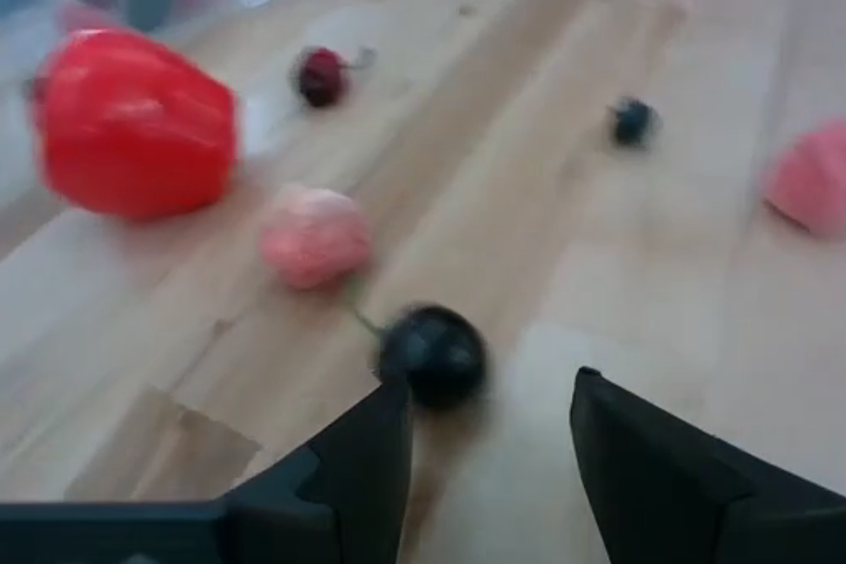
Would a robot that believes the red fruit @ column 131, row 113 is further right than the pink ball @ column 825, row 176 in this view be mistaken?

yes

Suppose the red fruit @ column 131, row 113 is slid to the right in the camera's view while the gripper stays still. Relative to the gripper, is the red fruit @ column 131, row 113 moving toward it or away from it?

toward it

Suppose someone nudged the pink ball farther from the gripper. In the camera's view, would it shift right or left?

right

